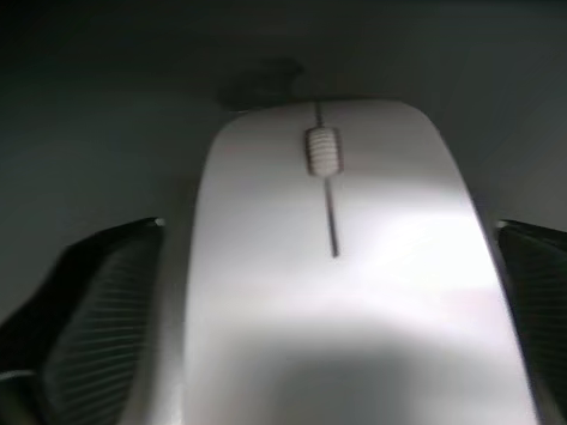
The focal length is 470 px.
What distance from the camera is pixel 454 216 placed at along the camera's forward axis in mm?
87

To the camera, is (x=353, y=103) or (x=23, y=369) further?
(x=353, y=103)

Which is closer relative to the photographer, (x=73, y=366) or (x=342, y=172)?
(x=73, y=366)

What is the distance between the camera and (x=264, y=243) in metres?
0.08

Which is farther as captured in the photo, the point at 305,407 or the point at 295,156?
the point at 295,156

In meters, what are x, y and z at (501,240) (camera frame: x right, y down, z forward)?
(0.046, 0.006, 0.099)

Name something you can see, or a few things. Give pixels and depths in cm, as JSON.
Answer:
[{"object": "mouse", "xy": [331, 297], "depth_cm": 7.6}]

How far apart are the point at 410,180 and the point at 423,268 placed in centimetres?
1.9

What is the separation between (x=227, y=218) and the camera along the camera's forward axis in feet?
0.28

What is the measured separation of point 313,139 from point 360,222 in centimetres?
2.0

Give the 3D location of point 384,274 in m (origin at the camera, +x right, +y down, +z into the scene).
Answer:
(0.017, 0.010, 0.079)

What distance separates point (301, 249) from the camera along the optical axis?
8.2 cm

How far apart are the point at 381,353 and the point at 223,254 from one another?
0.03 metres

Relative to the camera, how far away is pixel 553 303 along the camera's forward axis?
0.265ft

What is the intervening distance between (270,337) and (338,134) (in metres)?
0.04

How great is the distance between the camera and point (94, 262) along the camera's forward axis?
0.07 m

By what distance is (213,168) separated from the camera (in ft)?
0.32

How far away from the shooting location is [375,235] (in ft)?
0.27
